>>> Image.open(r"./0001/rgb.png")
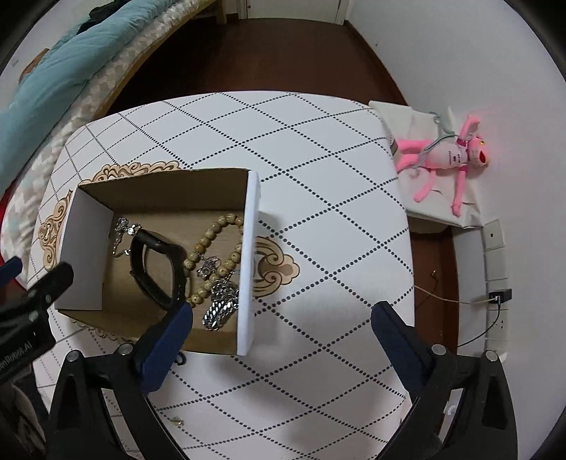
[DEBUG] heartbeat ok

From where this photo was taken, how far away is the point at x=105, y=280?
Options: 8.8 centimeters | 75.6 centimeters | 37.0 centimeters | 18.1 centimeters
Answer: 18.1 centimeters
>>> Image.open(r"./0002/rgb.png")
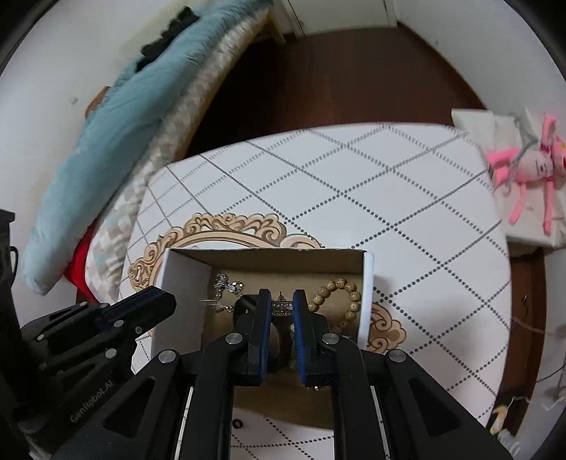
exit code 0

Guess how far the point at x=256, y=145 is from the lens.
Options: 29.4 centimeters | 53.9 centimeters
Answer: 29.4 centimeters
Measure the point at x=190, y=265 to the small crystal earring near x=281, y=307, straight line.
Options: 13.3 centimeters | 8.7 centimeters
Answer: 13.3 centimeters
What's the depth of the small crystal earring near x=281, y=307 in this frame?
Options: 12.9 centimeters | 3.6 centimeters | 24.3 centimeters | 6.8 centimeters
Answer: 12.9 centimeters
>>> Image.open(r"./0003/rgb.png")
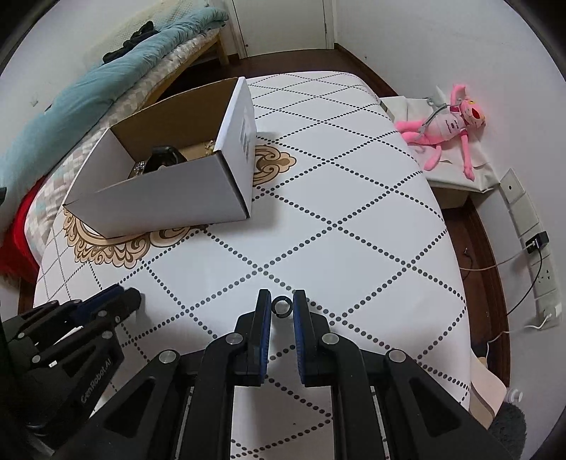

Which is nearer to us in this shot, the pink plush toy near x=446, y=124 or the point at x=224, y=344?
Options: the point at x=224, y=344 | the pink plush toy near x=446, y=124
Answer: the point at x=224, y=344
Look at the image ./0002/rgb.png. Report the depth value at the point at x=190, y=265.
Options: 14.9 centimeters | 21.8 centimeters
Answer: 21.8 centimeters
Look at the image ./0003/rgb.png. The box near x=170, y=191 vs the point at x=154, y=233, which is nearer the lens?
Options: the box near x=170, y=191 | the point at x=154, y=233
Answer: the box near x=170, y=191
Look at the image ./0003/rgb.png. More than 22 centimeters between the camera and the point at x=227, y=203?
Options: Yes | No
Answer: No
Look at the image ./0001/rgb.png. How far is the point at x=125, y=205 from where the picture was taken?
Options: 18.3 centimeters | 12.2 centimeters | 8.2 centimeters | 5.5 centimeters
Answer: 18.3 centimeters
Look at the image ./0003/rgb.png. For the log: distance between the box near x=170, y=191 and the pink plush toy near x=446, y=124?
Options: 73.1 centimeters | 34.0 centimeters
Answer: 73.1 centimeters
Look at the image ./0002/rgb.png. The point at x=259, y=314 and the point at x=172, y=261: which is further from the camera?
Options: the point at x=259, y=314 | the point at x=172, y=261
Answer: the point at x=172, y=261
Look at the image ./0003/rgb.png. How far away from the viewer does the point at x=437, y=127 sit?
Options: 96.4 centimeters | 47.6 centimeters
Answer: 47.6 centimeters
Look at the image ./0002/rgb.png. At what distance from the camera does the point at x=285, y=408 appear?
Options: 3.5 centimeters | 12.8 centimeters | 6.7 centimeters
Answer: 12.8 centimeters
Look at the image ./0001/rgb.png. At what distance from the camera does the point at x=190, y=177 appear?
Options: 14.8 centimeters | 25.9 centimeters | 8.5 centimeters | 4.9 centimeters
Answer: 14.8 centimeters
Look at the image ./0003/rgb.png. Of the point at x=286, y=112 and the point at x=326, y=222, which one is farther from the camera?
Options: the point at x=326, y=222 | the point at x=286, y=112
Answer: the point at x=286, y=112
